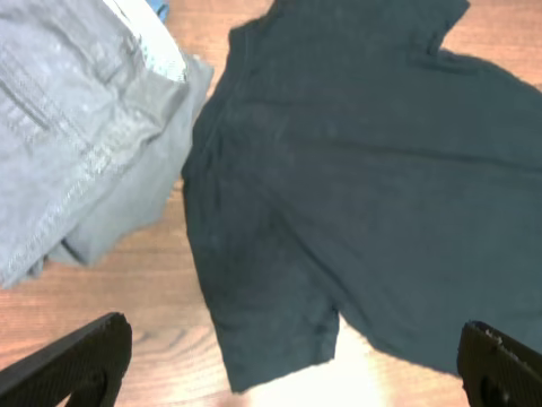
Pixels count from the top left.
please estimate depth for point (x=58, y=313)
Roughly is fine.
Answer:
39 centimeters
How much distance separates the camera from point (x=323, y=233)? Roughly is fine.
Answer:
42 centimeters
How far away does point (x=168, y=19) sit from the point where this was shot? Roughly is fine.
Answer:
39 centimeters
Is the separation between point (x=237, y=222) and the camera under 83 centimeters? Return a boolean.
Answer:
True
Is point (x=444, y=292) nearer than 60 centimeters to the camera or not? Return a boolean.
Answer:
True
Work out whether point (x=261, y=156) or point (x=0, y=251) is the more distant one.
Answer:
Point (x=261, y=156)
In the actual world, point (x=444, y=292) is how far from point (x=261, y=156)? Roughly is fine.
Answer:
27 centimeters
